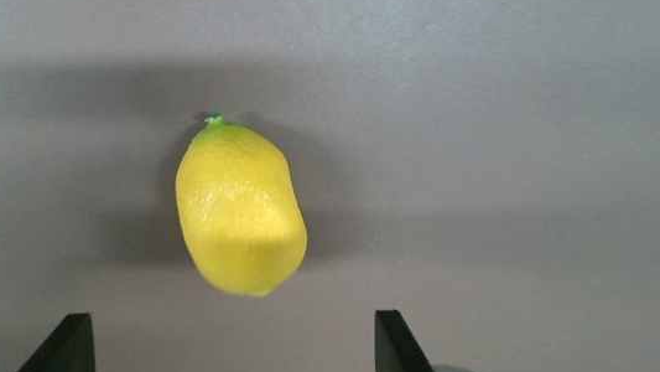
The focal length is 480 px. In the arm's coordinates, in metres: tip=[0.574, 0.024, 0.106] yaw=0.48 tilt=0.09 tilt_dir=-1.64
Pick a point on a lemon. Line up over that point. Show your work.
Lemon: pixel (243, 225)
Going straight down, the gripper lands at: (246, 254)
Gap right in the image ≈ -0.001 m
Gap up in the image ≈ 0.014 m
Image right, in the arm's axes = (cos(yaw), sin(yaw)) = (cos(0.48), sin(0.48)) = (0.887, 0.462)
Image up, in the arm's axes = (-sin(yaw), cos(yaw)) = (-0.462, 0.887)
Move = gap right · image right + gap up · image up = -0.001 · (0.887, 0.462) + 0.014 · (-0.462, 0.887) = (-0.007, 0.012) m
Goal = tip + move = (0.574, 0.024) + (-0.007, 0.012) = (0.567, 0.036) m
Length of the move = √((-0.007)² + 0.012²) = 0.014 m
Lined up before the move (within 0.02 m)? 0.014 < 0.02, so yes
